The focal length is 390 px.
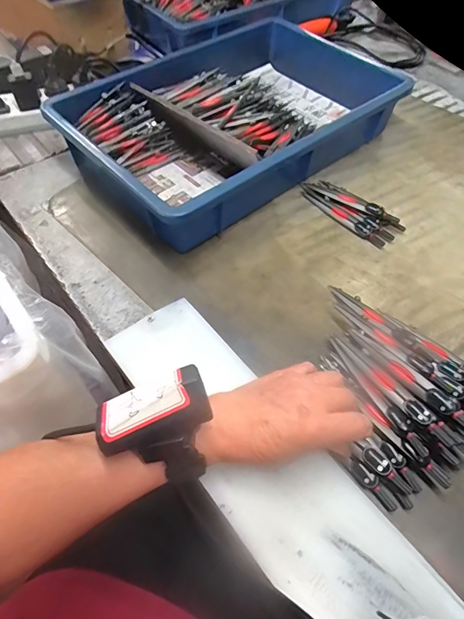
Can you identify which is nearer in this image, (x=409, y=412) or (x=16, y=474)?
(x=16, y=474)

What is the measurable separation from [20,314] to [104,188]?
0.893 feet

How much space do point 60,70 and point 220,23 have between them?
283 mm

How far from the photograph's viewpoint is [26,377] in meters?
0.28

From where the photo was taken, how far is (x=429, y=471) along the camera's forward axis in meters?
0.31

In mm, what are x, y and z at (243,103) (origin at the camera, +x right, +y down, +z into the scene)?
(16, -276, 528)

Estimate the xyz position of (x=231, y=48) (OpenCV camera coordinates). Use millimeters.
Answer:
(-1, -428, 645)

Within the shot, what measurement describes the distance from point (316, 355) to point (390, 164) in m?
0.35

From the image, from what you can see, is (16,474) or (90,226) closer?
(16,474)

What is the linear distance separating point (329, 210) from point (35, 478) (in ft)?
1.41

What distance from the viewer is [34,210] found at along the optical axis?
49.7 cm

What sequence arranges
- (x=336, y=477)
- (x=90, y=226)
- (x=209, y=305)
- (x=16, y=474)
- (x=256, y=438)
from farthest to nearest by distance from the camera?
(x=90, y=226) → (x=209, y=305) → (x=336, y=477) → (x=256, y=438) → (x=16, y=474)

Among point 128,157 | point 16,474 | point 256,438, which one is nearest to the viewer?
point 16,474

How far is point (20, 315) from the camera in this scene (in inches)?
11.30

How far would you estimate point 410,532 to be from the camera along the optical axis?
299 mm

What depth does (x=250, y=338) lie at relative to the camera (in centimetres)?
39.7

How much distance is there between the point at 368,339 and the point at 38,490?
28.5cm

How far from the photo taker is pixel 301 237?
1.581ft

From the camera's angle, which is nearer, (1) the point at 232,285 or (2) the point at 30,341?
(2) the point at 30,341

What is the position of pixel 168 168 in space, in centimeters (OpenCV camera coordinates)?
(-8.8, -19.5, 54.2)

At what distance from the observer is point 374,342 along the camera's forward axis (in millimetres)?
361

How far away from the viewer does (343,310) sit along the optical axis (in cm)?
39.6

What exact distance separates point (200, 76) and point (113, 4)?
0.871ft
